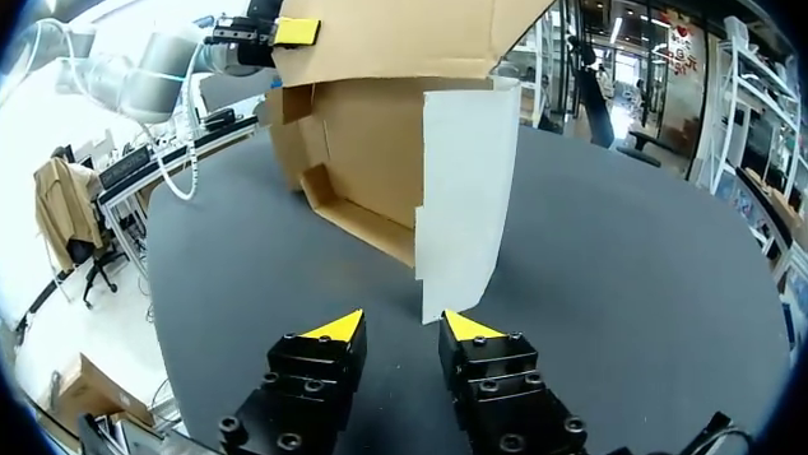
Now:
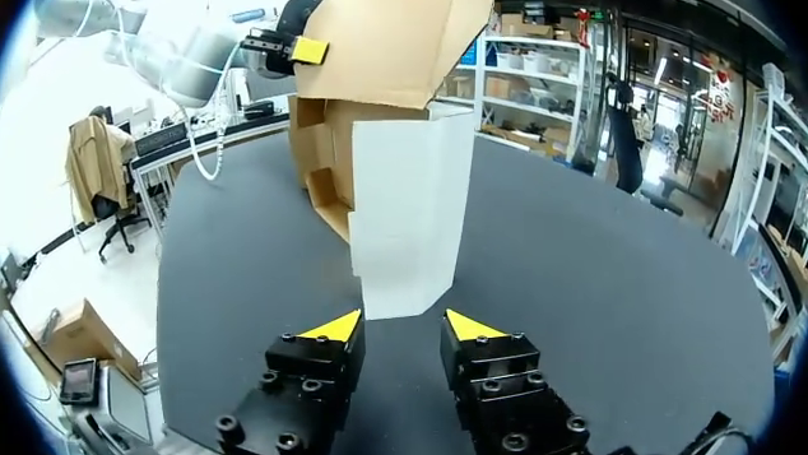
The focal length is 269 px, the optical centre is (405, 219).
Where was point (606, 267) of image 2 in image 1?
[623, 226]
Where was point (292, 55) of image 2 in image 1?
[274, 40]
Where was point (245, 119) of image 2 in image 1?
[207, 131]
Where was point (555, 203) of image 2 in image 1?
[556, 170]
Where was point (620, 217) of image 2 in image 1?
[617, 176]
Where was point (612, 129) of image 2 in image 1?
[578, 91]
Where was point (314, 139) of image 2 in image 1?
[301, 135]
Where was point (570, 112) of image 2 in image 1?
[531, 79]
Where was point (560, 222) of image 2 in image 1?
[568, 188]
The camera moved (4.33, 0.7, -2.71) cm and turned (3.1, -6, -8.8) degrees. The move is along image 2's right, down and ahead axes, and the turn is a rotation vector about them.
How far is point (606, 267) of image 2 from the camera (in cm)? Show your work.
In image 1: (623, 226)
Lens distortion: too large to triangulate
Estimated depth ≈ 22.2 cm
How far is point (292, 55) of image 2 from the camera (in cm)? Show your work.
In image 1: (274, 40)
Lens distortion: too large to triangulate
Estimated depth ≈ 20.4 cm
